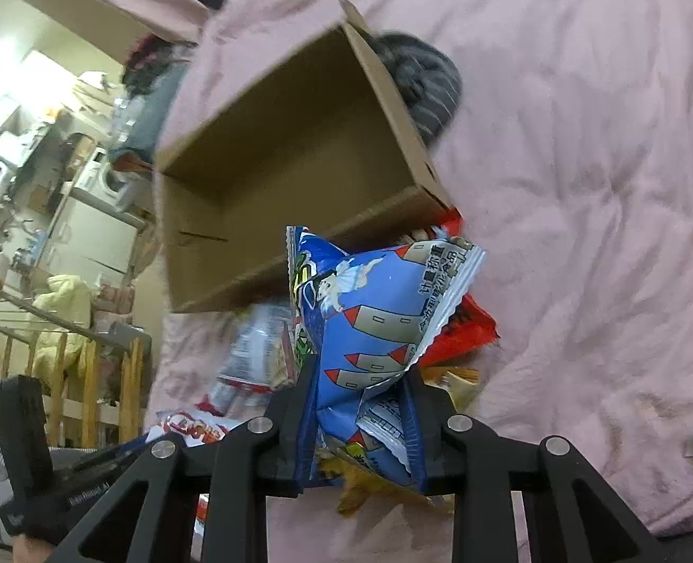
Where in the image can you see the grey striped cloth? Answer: x=420, y=81
